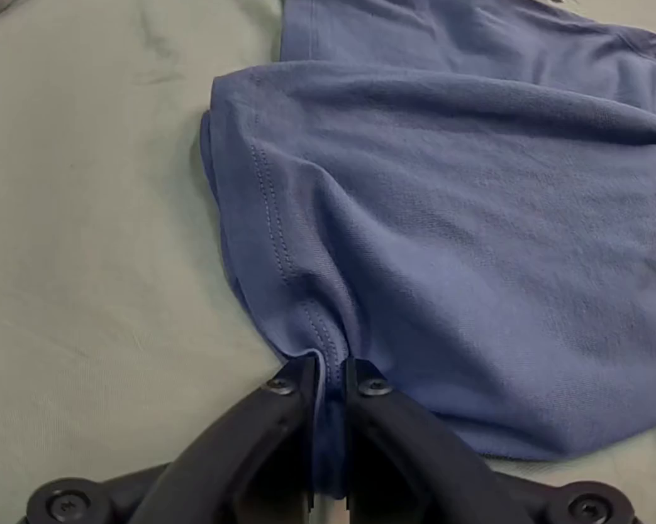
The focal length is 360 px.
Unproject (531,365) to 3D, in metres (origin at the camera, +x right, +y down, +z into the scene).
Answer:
(0.063, 0.035, 0.099)

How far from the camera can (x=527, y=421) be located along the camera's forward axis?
0.092 meters

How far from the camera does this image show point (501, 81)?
0.135 metres

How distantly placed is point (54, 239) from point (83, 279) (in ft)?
0.091

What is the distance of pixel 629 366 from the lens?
0.332ft

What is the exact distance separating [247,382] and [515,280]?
9.5 cm

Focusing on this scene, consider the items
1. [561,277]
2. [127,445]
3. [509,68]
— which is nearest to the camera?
[127,445]

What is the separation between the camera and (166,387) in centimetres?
10.3

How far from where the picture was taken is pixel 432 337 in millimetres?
102

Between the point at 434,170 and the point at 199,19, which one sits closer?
the point at 434,170

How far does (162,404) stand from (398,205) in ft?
0.337

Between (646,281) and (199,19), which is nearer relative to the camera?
(646,281)

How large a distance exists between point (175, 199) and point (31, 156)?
101mm

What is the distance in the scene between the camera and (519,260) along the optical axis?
117mm

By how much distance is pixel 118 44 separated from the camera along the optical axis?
0.179 m

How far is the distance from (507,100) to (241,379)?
153 millimetres

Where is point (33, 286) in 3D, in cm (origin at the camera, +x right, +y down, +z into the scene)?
(-11.9, 1.5, 11.3)

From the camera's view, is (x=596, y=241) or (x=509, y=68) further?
(x=509, y=68)

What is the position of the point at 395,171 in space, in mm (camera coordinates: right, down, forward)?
(25, -33, 125)

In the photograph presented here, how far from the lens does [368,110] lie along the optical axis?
0.136 metres

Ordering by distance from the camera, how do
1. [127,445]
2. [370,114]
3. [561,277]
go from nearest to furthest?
[127,445] < [561,277] < [370,114]

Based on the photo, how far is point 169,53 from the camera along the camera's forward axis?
0.172 m

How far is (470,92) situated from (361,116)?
0.165 feet
